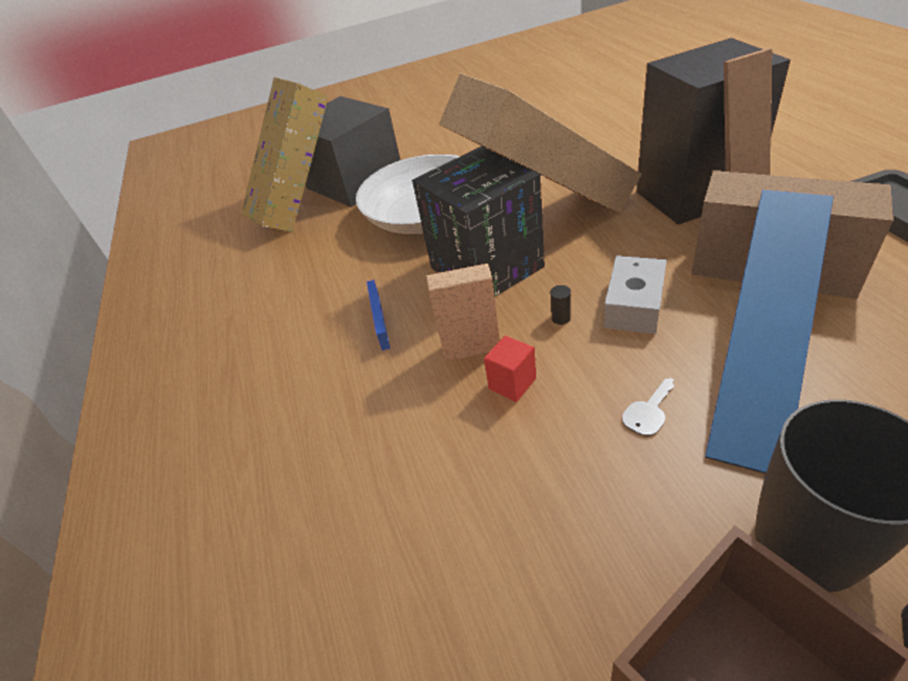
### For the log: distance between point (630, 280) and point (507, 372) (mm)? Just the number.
151

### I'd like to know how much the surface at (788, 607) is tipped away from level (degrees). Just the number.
90

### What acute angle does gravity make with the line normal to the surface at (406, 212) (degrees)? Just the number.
0

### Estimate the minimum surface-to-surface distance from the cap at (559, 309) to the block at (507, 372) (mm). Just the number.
63

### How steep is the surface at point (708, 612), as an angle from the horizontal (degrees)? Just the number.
0

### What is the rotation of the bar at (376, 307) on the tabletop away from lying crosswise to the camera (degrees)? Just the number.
77

